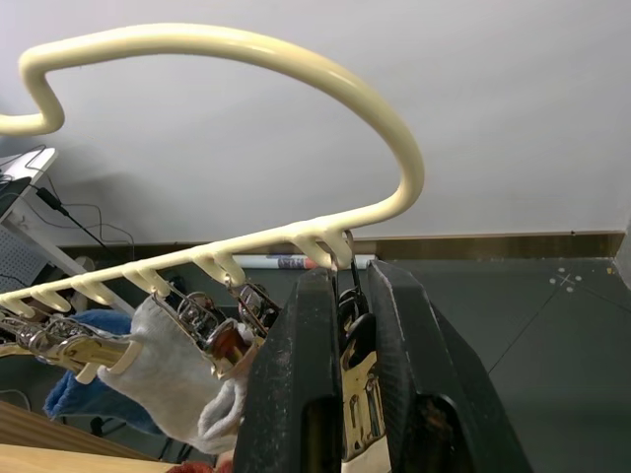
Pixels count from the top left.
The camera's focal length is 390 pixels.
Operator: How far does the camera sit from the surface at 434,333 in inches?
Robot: The depth is 2.7 in.
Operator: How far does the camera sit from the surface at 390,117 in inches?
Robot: The depth is 3.0 in.
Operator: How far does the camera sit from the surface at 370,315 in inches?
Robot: The depth is 3.6 in.
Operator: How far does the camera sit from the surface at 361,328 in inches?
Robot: The depth is 3.5 in.
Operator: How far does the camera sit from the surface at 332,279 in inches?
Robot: The depth is 3.5 in.
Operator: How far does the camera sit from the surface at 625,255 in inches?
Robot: The depth is 37.1 in.
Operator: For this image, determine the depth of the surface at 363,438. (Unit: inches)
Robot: Somewhere near 3.5 in.
